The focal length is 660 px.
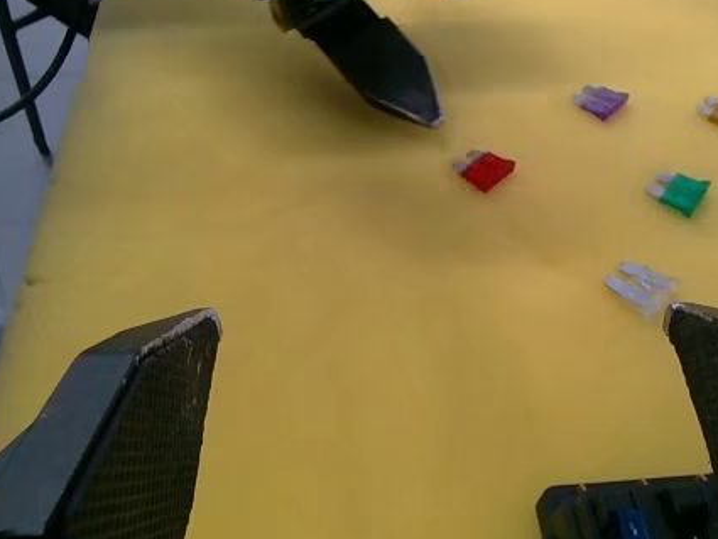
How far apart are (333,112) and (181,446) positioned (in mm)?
193

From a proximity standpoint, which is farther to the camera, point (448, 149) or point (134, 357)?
point (448, 149)

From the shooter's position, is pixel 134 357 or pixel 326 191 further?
pixel 326 191

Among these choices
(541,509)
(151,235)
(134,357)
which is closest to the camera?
(134,357)

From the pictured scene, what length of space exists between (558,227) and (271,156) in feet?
0.346

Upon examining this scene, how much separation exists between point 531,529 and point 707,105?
7.76 inches

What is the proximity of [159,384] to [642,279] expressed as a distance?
0.174 meters

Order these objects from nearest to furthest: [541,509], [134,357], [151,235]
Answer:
[134,357], [541,509], [151,235]

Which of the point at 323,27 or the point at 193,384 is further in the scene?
the point at 323,27

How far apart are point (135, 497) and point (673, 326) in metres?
0.081

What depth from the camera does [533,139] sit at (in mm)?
254

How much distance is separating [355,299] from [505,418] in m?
0.057

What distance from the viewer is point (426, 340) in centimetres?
19.4

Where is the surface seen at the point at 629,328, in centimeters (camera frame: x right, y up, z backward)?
(8.1, -1.8, -19.7)

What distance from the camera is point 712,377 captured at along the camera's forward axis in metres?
0.090

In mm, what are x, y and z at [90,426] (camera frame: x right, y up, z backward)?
(-26, -15, -65)

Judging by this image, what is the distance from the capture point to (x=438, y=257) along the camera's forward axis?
215 millimetres

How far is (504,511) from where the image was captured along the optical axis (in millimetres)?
161

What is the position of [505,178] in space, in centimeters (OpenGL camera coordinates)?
(5.3, 3.3, -24.0)

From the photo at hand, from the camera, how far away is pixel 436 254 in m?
0.216

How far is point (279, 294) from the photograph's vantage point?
204 mm

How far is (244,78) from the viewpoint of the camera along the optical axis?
0.271 meters

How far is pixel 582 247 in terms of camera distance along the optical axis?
219mm
